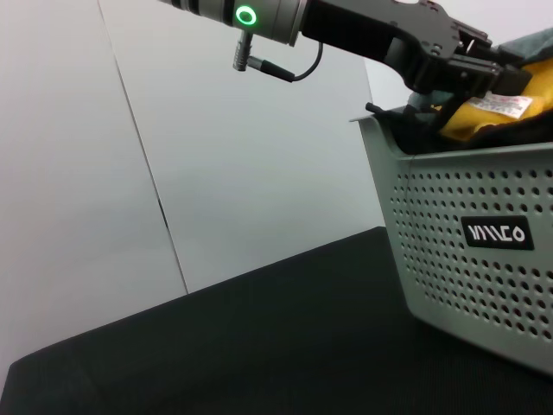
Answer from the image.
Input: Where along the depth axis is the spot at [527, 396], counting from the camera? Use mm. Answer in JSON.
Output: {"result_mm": 339}
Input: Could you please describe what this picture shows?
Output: A robot arm with a glowing green ring reaches over to a grey-green perforated basket filled with fabric, which sits on a black surface in front of a white wall.
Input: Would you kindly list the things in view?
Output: Robot arm, gripper, cable, basket, fabric items, black surface, white wall
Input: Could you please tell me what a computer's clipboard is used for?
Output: It temporarily holds copied or cut content so that it can be pasted elsewhere.
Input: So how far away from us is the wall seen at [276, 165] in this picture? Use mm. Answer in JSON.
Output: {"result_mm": 826}
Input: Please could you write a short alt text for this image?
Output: A robotic arm reaches into a plastic basket of cloth on a black surface.
